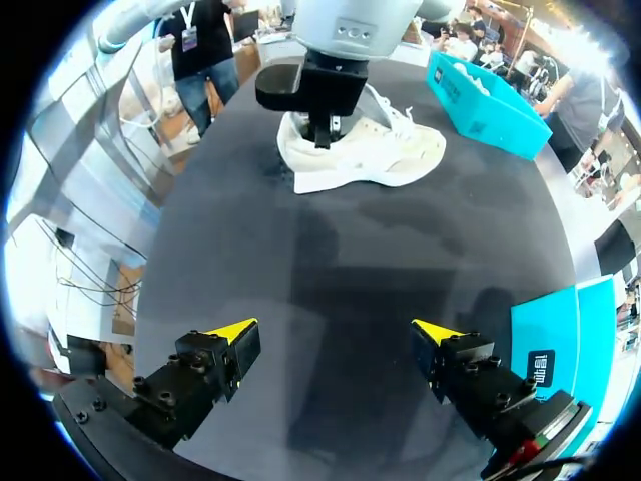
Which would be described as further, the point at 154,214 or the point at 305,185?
the point at 154,214

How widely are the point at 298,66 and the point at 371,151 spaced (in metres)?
0.151

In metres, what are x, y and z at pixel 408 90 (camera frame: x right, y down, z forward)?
(0.226, -0.480, 0.491)

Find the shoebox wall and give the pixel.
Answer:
(561,346)

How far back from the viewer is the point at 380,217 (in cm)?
30.9

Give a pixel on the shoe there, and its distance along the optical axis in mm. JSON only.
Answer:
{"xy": [377, 155], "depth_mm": 275}

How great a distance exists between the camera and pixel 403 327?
249 mm

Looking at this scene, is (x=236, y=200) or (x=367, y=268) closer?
(x=367, y=268)

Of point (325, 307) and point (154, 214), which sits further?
point (154, 214)

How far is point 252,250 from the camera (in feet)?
0.945

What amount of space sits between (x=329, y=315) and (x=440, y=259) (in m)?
0.179

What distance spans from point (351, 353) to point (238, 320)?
15.3 centimetres

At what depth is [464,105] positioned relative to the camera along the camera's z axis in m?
0.355

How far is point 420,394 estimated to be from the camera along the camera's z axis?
0.211 m

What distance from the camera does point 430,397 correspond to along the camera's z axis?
0.208m

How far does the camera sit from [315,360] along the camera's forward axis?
0.233m

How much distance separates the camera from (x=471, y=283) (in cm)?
26.9

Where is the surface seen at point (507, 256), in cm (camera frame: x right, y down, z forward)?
(30.9, 1.7, 28.5)

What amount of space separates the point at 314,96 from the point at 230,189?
232 millimetres
